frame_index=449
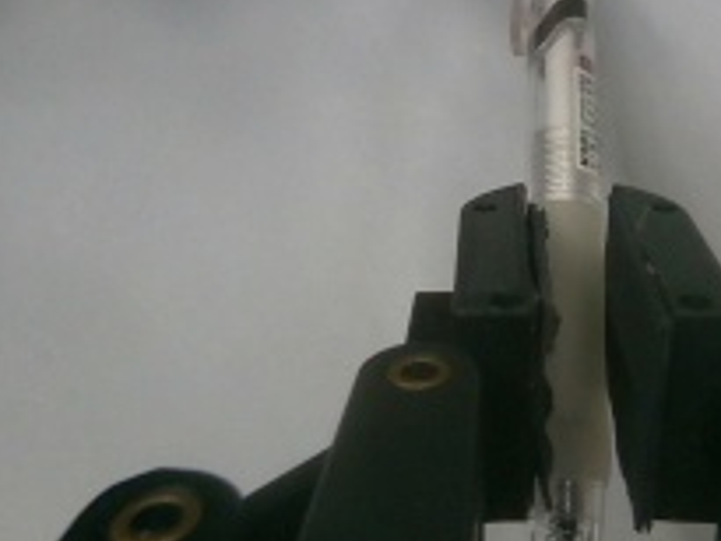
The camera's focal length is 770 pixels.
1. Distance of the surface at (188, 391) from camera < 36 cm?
Yes.
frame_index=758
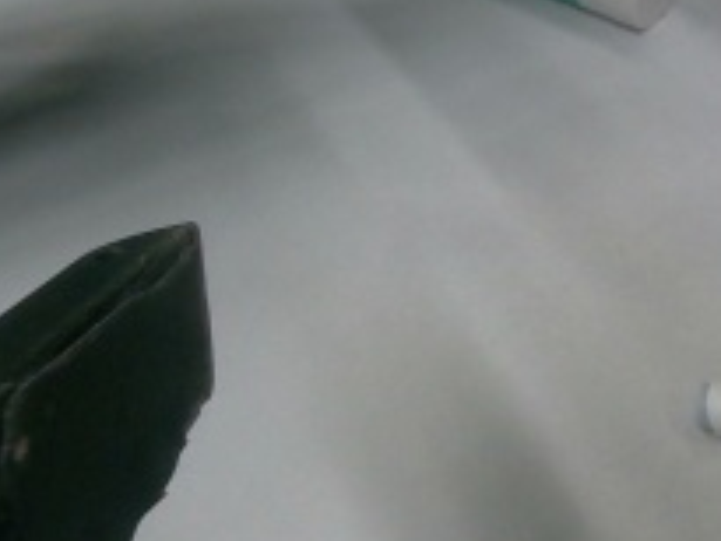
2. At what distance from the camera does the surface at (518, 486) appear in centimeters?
17.8 cm.
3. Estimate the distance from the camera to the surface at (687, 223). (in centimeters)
20.4 cm.
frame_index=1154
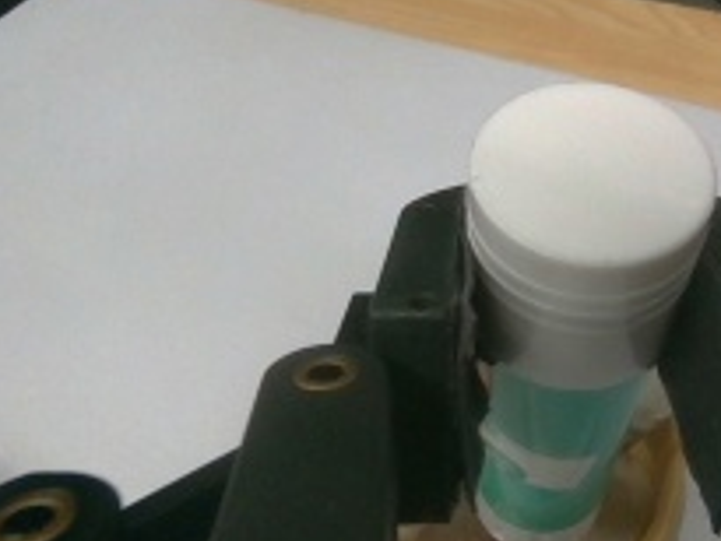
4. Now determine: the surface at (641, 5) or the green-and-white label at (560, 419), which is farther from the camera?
The surface at (641, 5).
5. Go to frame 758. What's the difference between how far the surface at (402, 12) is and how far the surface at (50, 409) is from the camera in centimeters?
23.3 cm.
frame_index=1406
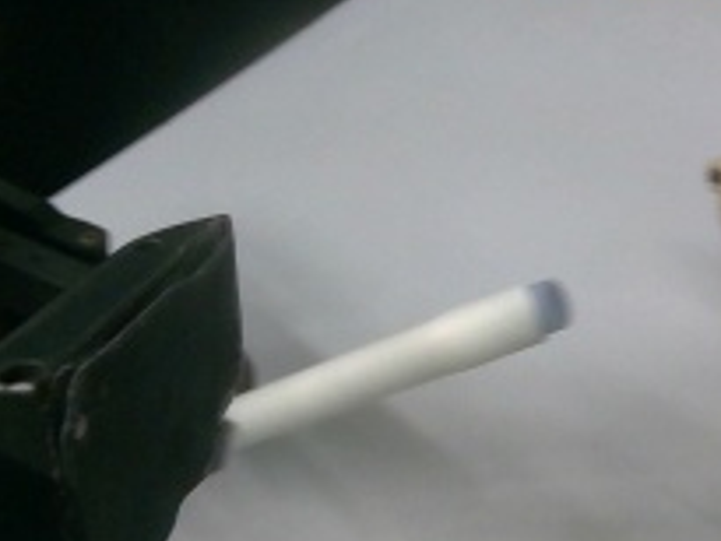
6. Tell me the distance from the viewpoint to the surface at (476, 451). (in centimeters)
26.1 cm.
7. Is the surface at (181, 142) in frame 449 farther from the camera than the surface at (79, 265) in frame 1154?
No.
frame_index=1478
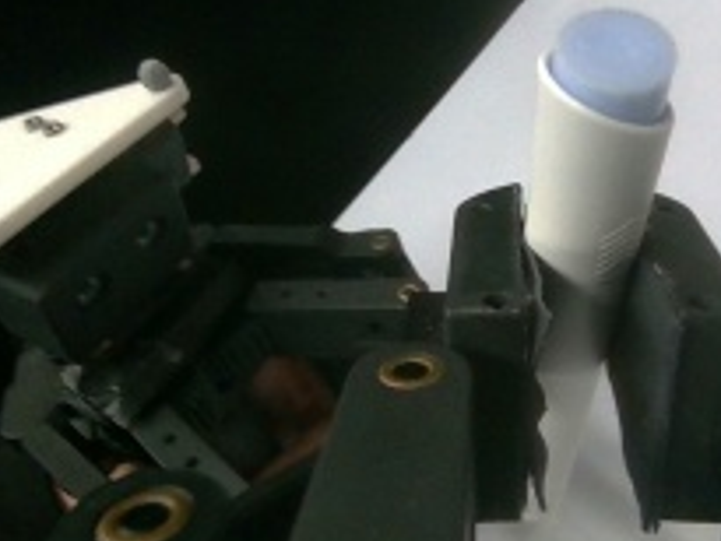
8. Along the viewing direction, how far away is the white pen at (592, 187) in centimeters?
7.8 cm.
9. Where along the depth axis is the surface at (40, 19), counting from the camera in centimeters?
91.2 cm.
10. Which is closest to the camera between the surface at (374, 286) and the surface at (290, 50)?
The surface at (374, 286).
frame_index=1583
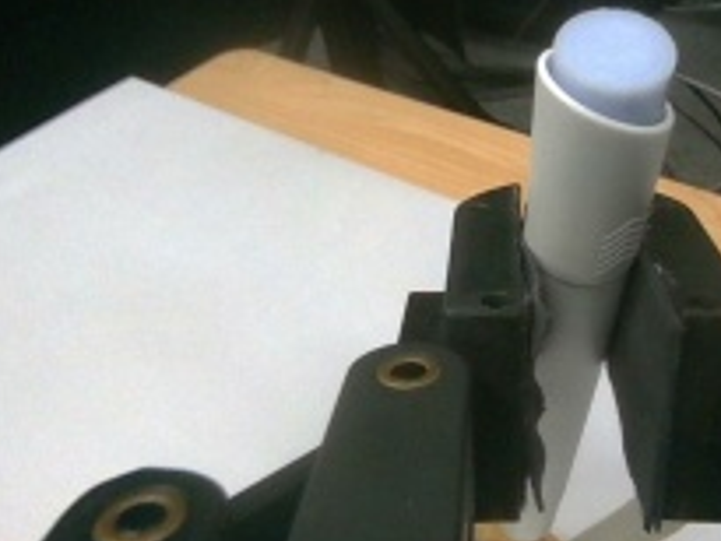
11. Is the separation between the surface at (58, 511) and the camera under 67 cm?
Yes.
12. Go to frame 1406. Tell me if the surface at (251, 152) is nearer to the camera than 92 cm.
Yes.
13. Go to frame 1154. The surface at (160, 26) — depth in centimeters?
47.0 cm.
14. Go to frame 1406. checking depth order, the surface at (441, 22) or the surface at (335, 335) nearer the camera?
The surface at (335, 335).
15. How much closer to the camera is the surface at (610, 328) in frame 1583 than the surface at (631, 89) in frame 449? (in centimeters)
9.7 cm.
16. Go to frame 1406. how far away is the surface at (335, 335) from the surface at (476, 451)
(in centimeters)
9.0 cm.
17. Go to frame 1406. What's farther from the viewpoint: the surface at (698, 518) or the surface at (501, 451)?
The surface at (501, 451).
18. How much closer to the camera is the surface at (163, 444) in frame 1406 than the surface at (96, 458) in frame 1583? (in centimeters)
27.2 cm.
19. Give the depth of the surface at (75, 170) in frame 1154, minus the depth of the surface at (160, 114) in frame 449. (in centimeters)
18.2 cm.
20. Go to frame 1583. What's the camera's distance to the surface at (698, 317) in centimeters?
7.2 cm.
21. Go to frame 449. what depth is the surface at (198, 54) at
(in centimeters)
22.5 cm.
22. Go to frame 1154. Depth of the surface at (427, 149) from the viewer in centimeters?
34.5 cm.
